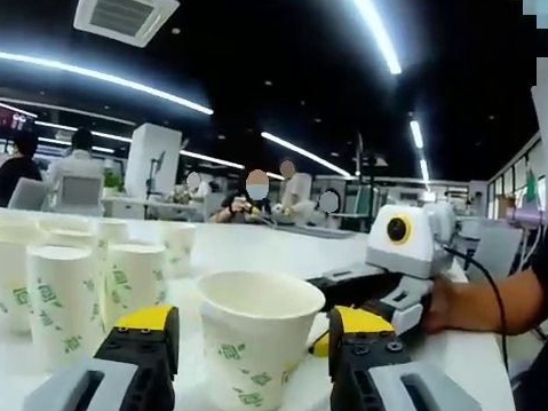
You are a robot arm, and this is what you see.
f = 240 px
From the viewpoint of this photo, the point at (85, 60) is 221.0 cm away.
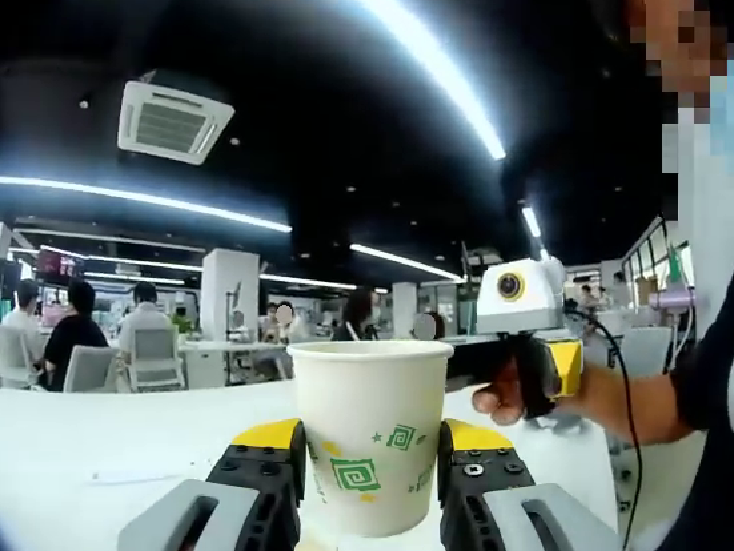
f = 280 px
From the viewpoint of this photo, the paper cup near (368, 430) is 8.4 cm away.
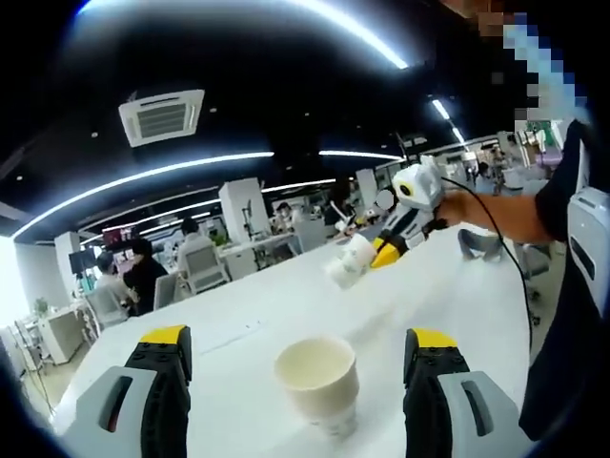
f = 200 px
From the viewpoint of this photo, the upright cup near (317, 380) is 13.5 cm away.
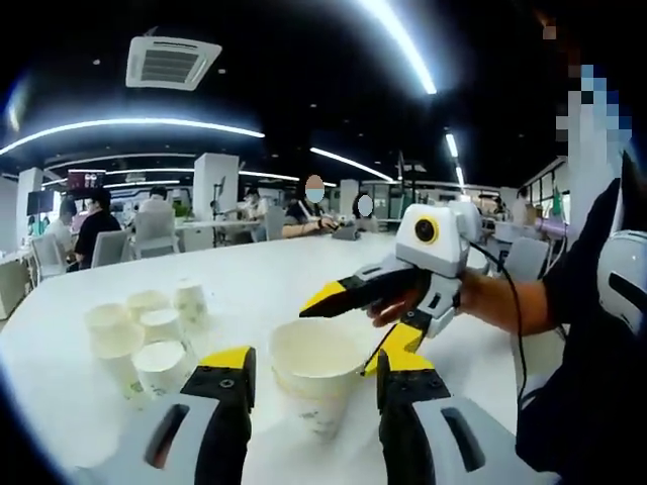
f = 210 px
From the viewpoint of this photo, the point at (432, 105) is 226.9 cm away.
